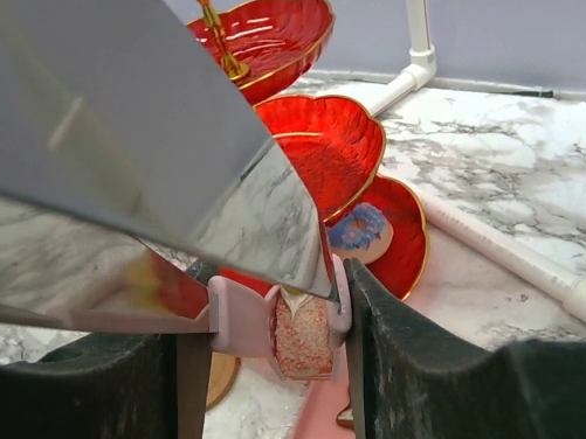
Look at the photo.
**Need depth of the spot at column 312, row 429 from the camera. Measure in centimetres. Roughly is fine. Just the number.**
36

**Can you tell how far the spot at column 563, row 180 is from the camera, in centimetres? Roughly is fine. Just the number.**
46

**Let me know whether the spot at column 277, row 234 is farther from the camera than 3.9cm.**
yes

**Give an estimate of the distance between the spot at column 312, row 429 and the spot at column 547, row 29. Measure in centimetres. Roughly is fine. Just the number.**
51

